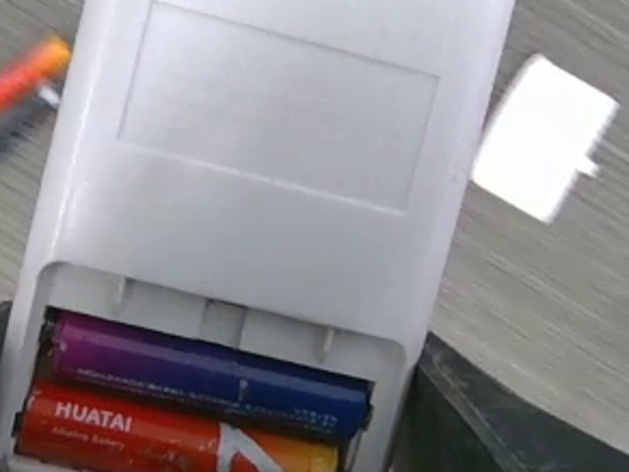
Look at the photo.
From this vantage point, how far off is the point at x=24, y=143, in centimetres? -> Approximately 32.4 cm.
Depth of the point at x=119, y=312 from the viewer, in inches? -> Depth: 4.7 in.
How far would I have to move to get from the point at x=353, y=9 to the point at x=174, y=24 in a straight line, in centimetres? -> Roughly 2.2 cm in a straight line.
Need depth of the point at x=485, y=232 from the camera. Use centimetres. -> That's 34.1 cm.
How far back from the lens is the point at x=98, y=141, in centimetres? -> The point at x=98, y=141 sits about 11.6 cm away.
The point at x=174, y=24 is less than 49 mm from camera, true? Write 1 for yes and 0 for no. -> 0
